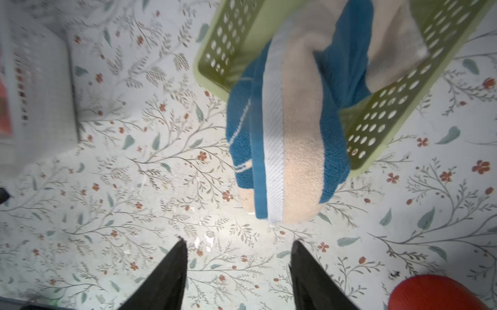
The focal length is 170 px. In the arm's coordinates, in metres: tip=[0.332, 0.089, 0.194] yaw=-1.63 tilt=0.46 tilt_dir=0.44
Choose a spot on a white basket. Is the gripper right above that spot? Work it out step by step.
White basket: at (35, 58)
Going straight down, the gripper lands at: (258, 194)
Gap right in the image ≈ -0.355 m
Gap up in the image ≈ 0.176 m
Image right, in the arm's axes = (cos(yaw), sin(yaw)) = (cos(-1.63), sin(-1.63)) = (-0.059, -0.998)
Image up, in the arm's axes = (-sin(yaw), cos(yaw)) = (0.998, -0.059)
Move = gap right * image right + gap up * image up = -0.355 * (-0.059, -0.998) + 0.176 * (0.998, -0.059) = (0.197, 0.344) m
Target = tip + move = (0.332, 0.089) + (0.197, 0.344) = (0.529, 0.433) m
Length of the move = sqrt(0.197^2 + 0.344^2) = 0.396 m
Lined up (within 0.02 m)? 0.396 >= 0.02, so no
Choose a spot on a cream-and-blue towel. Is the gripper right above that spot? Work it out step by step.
Cream-and-blue towel: at (344, 47)
Going straight down, the gripper lands at: (258, 194)
Gap right in the image ≈ 0.079 m
Gap up in the image ≈ 0.134 m
Image right, in the arm's axes = (cos(yaw), sin(yaw)) = (cos(-1.63), sin(-1.63)) = (-0.059, -0.998)
Image up, in the arm's axes = (-sin(yaw), cos(yaw)) = (0.998, -0.059)
Move = gap right * image right + gap up * image up = 0.079 * (-0.059, -0.998) + 0.134 * (0.998, -0.059) = (0.129, -0.087) m
Target = tip + move = (0.332, 0.089) + (0.129, -0.087) = (0.461, 0.002) m
Length of the move = sqrt(0.129^2 + (-0.087)^2) = 0.156 m
Lined up (within 0.02 m)? 0.156 >= 0.02, so no
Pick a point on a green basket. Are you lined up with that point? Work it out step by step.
Green basket: at (247, 22)
Going straight down, the gripper lands at: (258, 194)
Gap right in the image ≈ -0.022 m
Gap up in the image ≈ 0.205 m
Image right, in the arm's axes = (cos(yaw), sin(yaw)) = (cos(-1.63), sin(-1.63)) = (-0.059, -0.998)
Image up, in the arm's axes = (-sin(yaw), cos(yaw)) = (0.998, -0.059)
Move = gap right * image right + gap up * image up = -0.022 * (-0.059, -0.998) + 0.205 * (0.998, -0.059) = (0.206, 0.010) m
Target = tip + move = (0.332, 0.089) + (0.206, 0.010) = (0.538, 0.099) m
Length of the move = sqrt(0.206^2 + 0.010^2) = 0.206 m
Lined up (within 0.02 m)? 0.206 >= 0.02, so no
